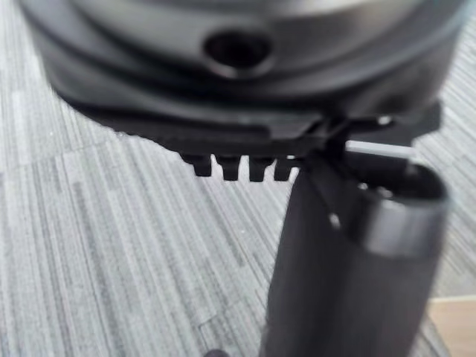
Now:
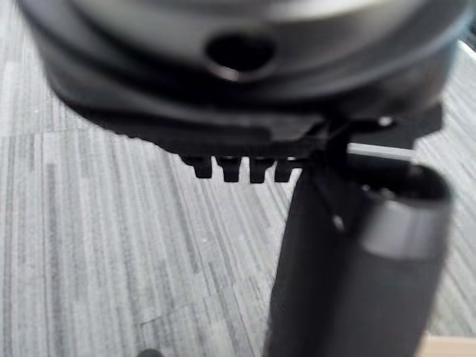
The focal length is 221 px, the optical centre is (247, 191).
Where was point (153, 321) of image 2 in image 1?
[210, 321]
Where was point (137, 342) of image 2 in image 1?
[199, 345]
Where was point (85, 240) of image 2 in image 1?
[126, 251]
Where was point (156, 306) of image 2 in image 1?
[209, 305]
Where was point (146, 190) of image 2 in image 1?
[174, 192]
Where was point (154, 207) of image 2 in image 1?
[186, 207]
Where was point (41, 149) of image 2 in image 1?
[64, 170]
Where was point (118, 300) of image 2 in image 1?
[171, 306]
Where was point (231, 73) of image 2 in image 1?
moved
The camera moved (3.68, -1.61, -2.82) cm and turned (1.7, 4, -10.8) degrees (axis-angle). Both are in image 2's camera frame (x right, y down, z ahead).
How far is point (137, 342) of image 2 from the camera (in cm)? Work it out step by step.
Same point in image 1: (199, 345)
Lens distortion: small
Corrected for the turn = (199, 345) rotated by (-1.7, -4, 10.8) degrees = (151, 345)
Disparity in x = 151 - 137 = 14 px
Pixels from centre = 151 - 247 = -96 px
Depth = (focal length × move right - pixels from centre × move ahead) / disparity = (221 × 3.68 - (-96) × (-2.82)) / 14 = (813.28 - 270.72) / 14 = 542.56 / 14 = 38.8 cm
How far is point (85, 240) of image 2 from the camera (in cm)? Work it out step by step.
Same point in image 1: (126, 251)
Lens distortion: small
Corrected for the turn = (126, 251) rotated by (-1.7, -4, 10.8) degrees = (94, 234)
Disparity in x = 94 - 85 = 9 px, too small to triangulate
Estimated depth ≈ 43.0 cm
